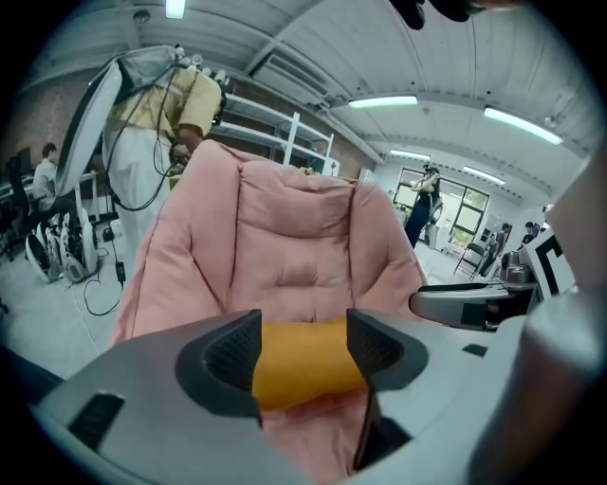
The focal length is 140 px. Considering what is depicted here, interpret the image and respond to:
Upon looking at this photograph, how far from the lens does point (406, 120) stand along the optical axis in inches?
91.96

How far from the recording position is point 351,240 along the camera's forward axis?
45.6 cm

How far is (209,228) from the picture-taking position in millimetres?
252

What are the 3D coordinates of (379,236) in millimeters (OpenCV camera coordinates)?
(216, -9, 401)

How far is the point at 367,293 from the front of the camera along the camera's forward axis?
1.307 ft

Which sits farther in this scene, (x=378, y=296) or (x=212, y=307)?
(x=378, y=296)

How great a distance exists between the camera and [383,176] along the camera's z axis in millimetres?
5206

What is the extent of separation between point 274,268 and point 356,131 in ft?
16.846

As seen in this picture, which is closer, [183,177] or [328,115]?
[183,177]

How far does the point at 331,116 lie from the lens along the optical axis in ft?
8.934

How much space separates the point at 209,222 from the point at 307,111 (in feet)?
12.157

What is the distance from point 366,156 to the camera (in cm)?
482.6

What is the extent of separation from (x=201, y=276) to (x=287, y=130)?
10.508ft

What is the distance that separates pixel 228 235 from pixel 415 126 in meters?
4.374

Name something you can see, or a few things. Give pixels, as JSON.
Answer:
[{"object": "pillow", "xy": [303, 366]}]

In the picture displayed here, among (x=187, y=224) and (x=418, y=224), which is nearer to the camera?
(x=187, y=224)

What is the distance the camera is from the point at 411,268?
339mm

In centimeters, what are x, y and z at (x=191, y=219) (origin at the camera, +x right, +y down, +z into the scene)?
(-21.1, -3.7, 21.8)
